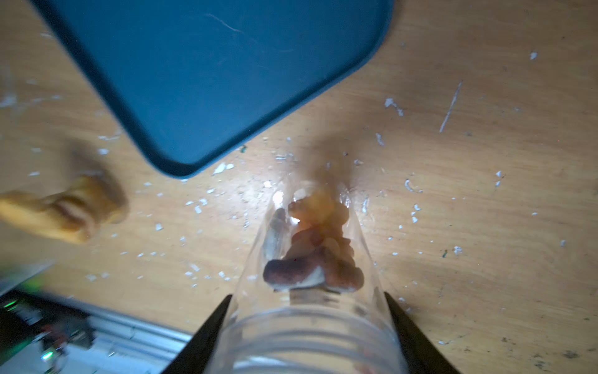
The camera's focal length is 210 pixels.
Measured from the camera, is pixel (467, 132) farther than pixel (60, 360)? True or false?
false
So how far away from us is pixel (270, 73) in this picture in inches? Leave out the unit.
6.1
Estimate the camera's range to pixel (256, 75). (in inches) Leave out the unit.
6.1
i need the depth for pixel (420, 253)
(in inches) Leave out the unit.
7.4
